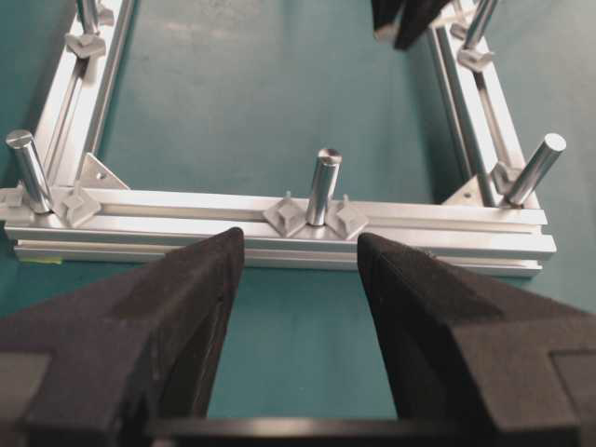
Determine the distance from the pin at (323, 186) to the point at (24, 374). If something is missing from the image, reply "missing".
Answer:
0.246 m
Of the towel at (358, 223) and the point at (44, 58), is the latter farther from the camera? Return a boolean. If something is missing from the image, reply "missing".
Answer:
missing
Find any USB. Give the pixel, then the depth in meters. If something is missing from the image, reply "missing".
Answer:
missing
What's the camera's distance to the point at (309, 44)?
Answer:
0.477 m
